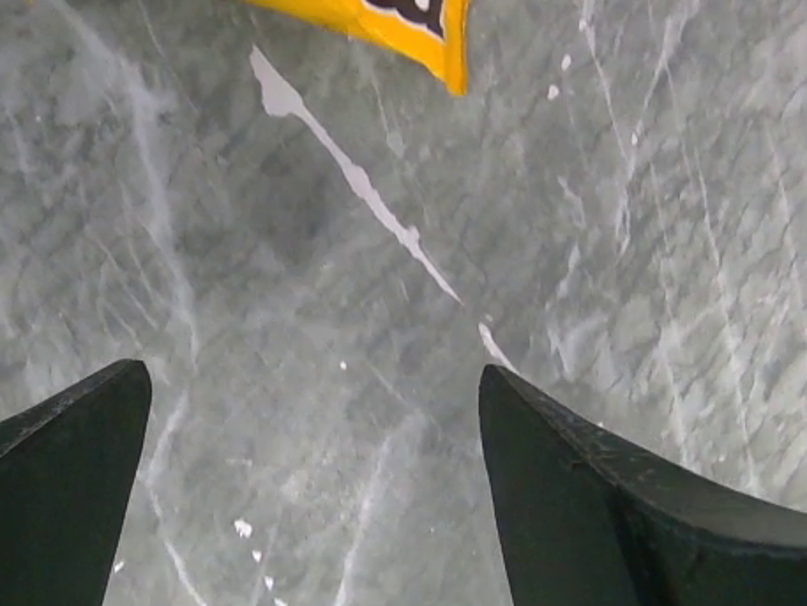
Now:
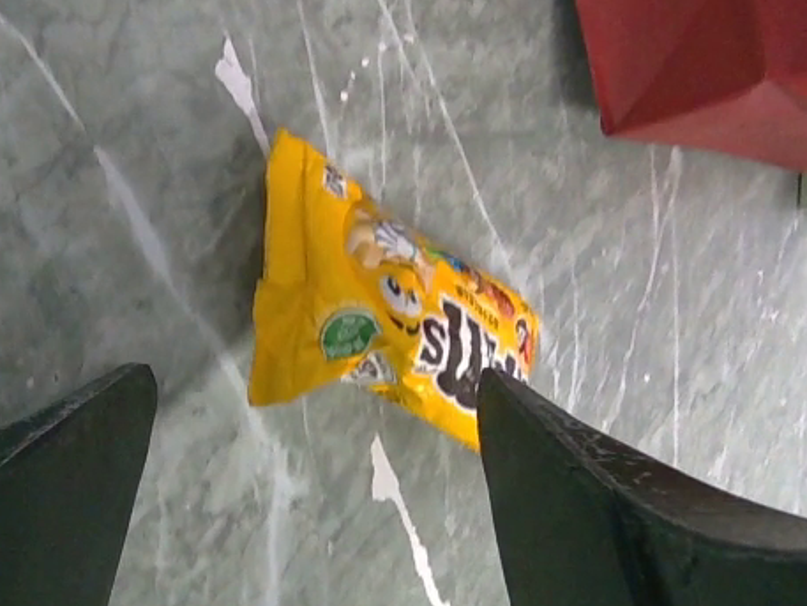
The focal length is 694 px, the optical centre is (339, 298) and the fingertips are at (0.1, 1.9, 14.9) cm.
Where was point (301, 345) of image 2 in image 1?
out of view
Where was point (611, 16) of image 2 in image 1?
out of view
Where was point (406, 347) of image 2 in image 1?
out of view
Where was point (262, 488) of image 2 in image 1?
[118, 103]
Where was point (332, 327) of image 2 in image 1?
out of view
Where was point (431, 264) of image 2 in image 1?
out of view
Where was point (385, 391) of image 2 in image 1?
out of view
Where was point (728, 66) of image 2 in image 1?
out of view
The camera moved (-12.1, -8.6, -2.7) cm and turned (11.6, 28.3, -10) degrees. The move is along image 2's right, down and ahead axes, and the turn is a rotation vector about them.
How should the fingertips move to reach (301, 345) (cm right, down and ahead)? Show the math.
In image 1: out of view, so can't triangulate
Depth by eye ≈ 15.4 cm
Right of the camera = (x − centre x) × depth / focal length = (301 − 339) × 15.4 / 694 = -0.8 cm
Down from the camera = (y − centre y) × depth / focal length = (345 − 298) × 15.4 / 694 = 1.0 cm
From the fingertips = (right, down, depth) − fingertips = (-0.8, 1.0, 15.4) − (0.1, 1.9, 14.9) = (-0.9, -0.9, 0.5) cm
If I closed now, would that point be between the fingertips? maybe
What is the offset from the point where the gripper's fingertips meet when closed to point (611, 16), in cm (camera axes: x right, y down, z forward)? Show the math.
In image 1: out of view, so can't triangulate
Depth by eye ≈ 24.1 cm
Right of the camera ≈ 9.6 cm
Down from the camera ≈ -9.9 cm
From the fingertips = (right, down, depth) − fingertips = (9.6, -9.9, 24.1) − (0.1, 1.9, 14.9) = (9.5, -11.8, 9.2) cm
If I closed now, would that point be between the fingertips? no
